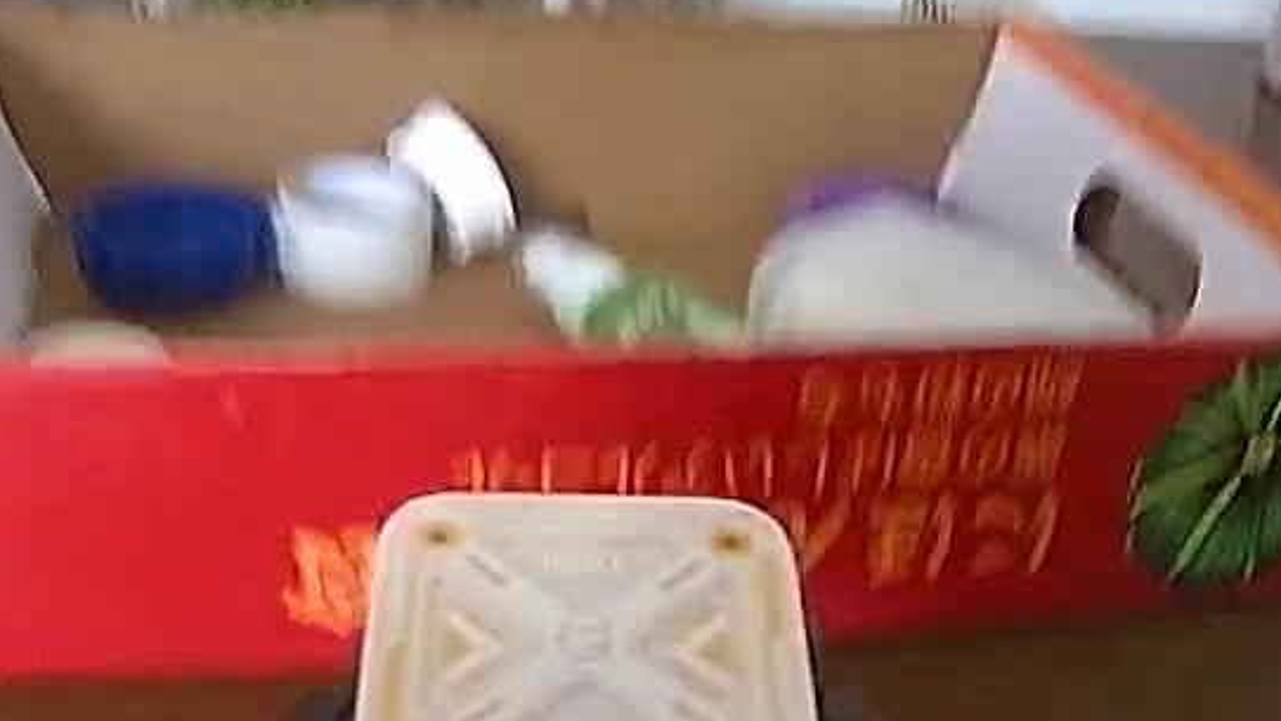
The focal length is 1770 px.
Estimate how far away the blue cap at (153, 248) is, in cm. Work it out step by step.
True size ~ 5.6 cm
Edge pixels: (73, 258), (278, 235)
Size in the image = sqrt((278 - 73)**2 + (258 - 235)**2) = 206 px
Depth = focal length * true size / size in the image = 1770 * 5.6 / 206 = 48.1 cm
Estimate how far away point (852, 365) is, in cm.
31.9
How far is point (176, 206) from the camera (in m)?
0.479
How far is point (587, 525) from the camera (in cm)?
15.2
